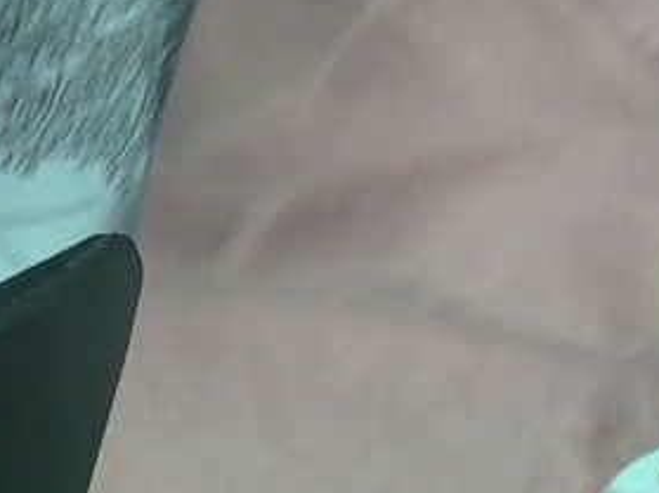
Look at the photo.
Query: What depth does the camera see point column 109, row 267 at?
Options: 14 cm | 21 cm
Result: 14 cm
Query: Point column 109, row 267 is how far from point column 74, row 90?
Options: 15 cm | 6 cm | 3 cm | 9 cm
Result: 6 cm
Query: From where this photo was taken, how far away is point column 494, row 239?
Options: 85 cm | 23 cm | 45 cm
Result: 23 cm
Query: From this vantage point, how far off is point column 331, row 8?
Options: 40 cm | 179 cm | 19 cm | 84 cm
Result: 19 cm
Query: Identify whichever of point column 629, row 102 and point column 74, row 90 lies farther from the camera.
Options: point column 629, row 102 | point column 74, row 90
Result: point column 629, row 102
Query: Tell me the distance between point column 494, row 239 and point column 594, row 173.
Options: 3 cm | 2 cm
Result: 3 cm
